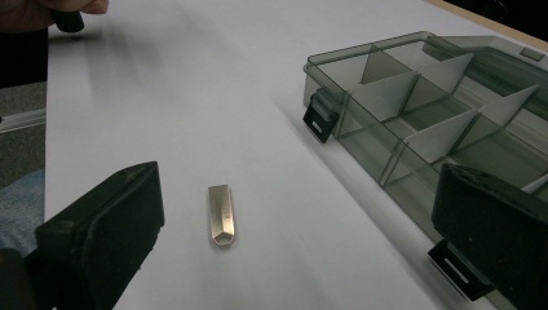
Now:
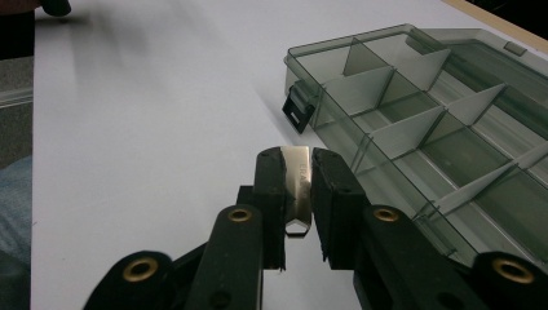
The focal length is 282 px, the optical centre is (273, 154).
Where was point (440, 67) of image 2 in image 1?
[462, 73]
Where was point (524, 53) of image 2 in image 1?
[542, 58]
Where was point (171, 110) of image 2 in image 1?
[188, 121]
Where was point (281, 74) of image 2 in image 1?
[297, 84]
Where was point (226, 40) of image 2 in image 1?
[240, 52]
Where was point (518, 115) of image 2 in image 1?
out of view
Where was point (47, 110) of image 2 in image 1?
[61, 124]
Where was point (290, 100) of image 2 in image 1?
[311, 108]
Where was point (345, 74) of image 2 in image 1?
[364, 82]
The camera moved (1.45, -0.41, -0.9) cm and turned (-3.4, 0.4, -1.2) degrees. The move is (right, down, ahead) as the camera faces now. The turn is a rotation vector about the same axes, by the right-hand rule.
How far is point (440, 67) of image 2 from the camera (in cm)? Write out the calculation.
In image 1: (462, 73)
Lens distortion: small
Corrected for the turn = (462, 73) rotated by (3.4, -0.4, 1.2) degrees = (464, 59)
Parallax in x = 464 - 440 = 24 px
Pixels from centre = 464 - 273 = 191 px
Depth = (focal length · move right - pixels from centre · move ahead) / parallax = (282 · 1.45 - 191 · (-0.9)) / 24 = (408.9 - (-171.9)) / 24 = 580.8 / 24 = 24.2 cm
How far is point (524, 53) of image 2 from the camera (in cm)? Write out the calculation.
In image 1: (542, 58)
Lens distortion: small
Corrected for the turn = (542, 58) rotated by (3.4, -0.4, 1.2) degrees = (546, 45)
Parallax in x = 546 - 524 = 22 px
Pixels from centre = 546 - 273 = 273 px
Depth = (focal length · move right - pixels from centre · move ahead) / parallax = (282 · 1.45 - 273 · (-0.9)) / 22 = (408.9 - (-245.7)) / 22 = 654.6 / 22 = 29.8 cm
